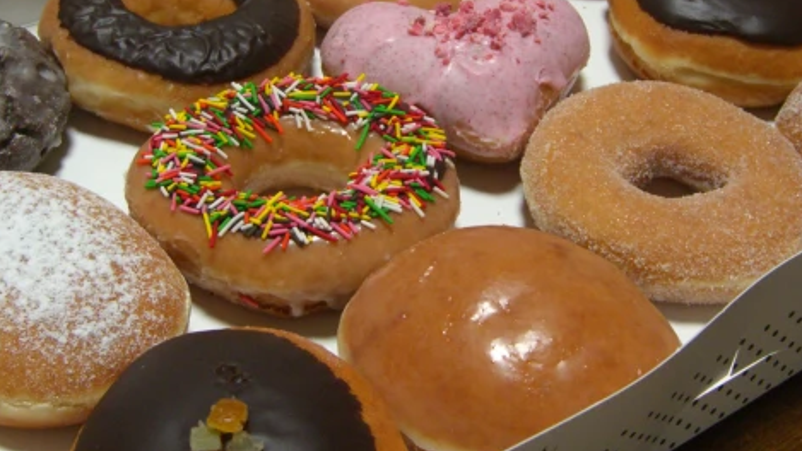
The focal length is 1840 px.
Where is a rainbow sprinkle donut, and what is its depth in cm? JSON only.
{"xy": [281, 217], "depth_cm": 52.7}
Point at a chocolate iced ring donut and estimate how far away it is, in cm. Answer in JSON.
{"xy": [171, 28], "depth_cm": 58.4}
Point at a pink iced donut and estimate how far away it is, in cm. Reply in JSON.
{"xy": [467, 60], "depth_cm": 57.9}
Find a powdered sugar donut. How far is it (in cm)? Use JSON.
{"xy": [31, 292], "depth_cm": 49.4}
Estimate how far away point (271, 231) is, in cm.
52.4
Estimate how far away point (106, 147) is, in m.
0.592
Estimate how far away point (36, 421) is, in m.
0.491
